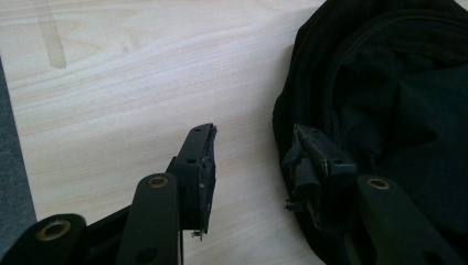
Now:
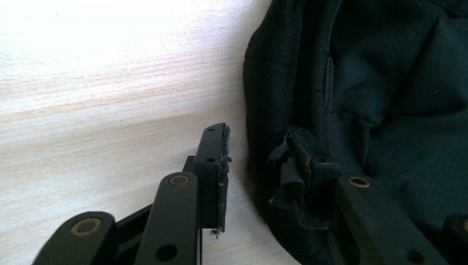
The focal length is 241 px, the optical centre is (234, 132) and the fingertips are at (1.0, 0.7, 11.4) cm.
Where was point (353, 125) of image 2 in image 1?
[360, 156]
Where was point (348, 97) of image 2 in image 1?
[352, 136]
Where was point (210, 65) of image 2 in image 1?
[246, 122]
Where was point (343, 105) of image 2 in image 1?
[350, 142]
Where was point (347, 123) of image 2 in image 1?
[355, 155]
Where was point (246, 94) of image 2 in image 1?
[277, 139]
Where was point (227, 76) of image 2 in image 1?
[260, 129]
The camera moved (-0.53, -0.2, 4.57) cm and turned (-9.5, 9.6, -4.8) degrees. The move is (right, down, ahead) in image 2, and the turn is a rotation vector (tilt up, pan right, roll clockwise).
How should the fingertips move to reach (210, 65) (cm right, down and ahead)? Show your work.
In image 1: (246, 122)
Lens distortion: small
Without the rotation = (246, 122) rotated by (9.5, -9.6, 4.8) degrees = (208, 80)
Shift in y = 80 - 65 = 15 px
Pixels from centre = 80 - 132 = -52 px
Depth = (focal length * move down - pixels from centre * move ahead) / shift = (241 * (-0.2) - (-52) * 4.57) / 15 = (-48.2 - (-237.64)) / 15 = 189.44 / 15 = 12.6 cm
Right of the camera = (x - centre x) * depth / focal length = (210 - 234) * 12.6 / 241 = -1.3 cm
Down from the camera = (y - centre y) * depth / focal length = (65 - 132) * 12.6 / 241 = -3.5 cm
Offset = (right, down, depth) - fingertips = (-1.3, -3.5, 12.6) - (1.0, 0.7, 11.4) = (-2.3, -4.2, 1.2) cm
If I closed now, would that point be between the fingertips? no
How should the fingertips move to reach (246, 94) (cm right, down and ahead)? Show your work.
In image 1: (277, 139)
Lens distortion: small
Without the rotation = (277, 139) rotated by (9.5, -9.6, 4.8) degrees = (237, 101)
Shift in x = 237 - 246 = -9 px, too small to triangulate
Depth ≈ 12.3 cm
Right of the camera = (x - centre x) * depth / focal length = (246 - 234) * 12.3 / 241 = 0.6 cm
Down from the camera = (y - centre y) * depth / focal length = (94 - 132) * 12.3 / 241 = -1.9 cm
Offset = (right, down, depth) - fingertips = (0.6, -1.9, 12.3) - (1.0, 0.7, 11.4) = (-0.4, -2.6, 0.9) cm
If I closed now, would that point be between the fingertips? no
